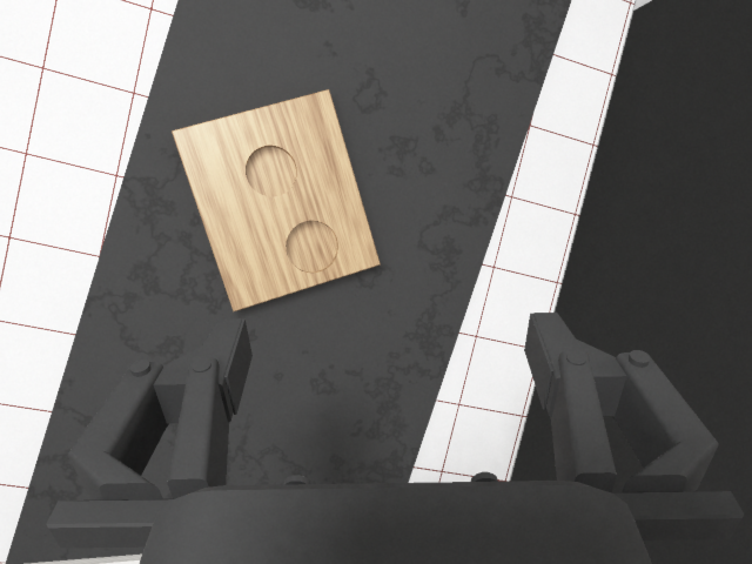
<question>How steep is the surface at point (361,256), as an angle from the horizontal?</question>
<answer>0 degrees.</answer>
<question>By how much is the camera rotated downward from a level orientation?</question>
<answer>77 degrees.</answer>
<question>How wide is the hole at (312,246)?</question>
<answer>28 millimetres.</answer>
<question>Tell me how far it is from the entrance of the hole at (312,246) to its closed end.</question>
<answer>6 millimetres.</answer>
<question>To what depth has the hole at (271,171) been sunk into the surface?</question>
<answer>7 millimetres.</answer>
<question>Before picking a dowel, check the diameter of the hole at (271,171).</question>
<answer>27 millimetres.</answer>
